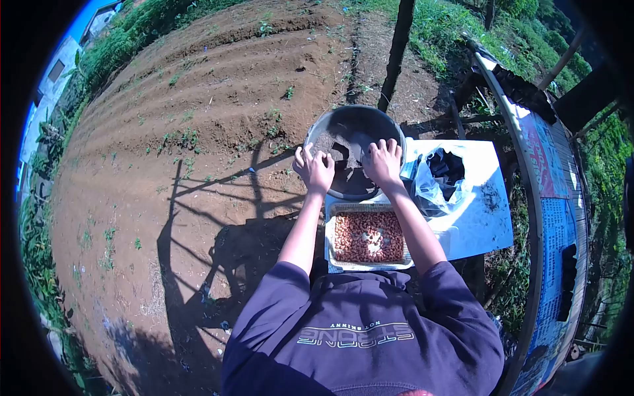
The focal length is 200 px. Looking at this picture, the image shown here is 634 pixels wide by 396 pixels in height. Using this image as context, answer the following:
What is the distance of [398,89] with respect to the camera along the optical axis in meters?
1.515

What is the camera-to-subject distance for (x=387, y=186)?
1.463 ft

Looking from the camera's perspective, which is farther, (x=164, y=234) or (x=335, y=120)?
(x=164, y=234)

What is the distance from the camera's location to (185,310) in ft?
3.659

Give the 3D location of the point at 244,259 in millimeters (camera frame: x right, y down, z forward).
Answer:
(-549, 371, 1202)

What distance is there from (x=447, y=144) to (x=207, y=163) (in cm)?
173.7

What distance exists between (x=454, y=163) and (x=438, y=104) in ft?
3.908

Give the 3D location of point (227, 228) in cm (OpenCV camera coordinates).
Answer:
(-68.2, 17.3, 123.5)

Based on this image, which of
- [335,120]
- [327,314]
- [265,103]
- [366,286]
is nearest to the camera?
[327,314]

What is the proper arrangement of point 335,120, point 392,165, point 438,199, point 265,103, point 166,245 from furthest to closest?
1. point 265,103
2. point 166,245
3. point 335,120
4. point 438,199
5. point 392,165

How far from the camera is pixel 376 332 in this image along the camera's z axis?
0.231 m

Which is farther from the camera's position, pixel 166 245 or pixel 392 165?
pixel 166 245

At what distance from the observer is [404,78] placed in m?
1.541

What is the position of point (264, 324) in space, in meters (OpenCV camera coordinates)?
(-0.092, 0.175, 0.242)

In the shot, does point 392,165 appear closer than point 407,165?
Yes

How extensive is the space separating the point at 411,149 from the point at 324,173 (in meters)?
0.390

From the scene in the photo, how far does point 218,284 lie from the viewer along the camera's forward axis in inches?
46.59

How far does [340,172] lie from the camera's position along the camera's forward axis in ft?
2.035

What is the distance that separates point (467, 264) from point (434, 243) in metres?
1.120

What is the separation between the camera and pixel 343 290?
1.314 ft

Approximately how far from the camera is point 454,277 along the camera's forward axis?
29.9cm

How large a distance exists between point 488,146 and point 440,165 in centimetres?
34.9

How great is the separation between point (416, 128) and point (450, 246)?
3.784 feet
